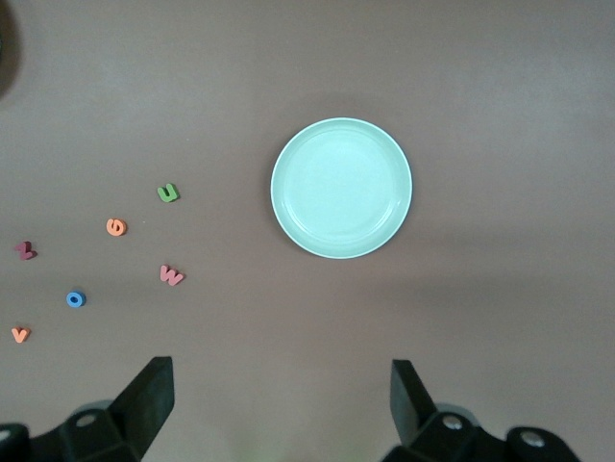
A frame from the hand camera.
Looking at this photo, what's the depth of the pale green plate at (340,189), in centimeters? 54.3 centimeters
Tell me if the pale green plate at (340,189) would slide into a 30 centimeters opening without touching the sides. yes
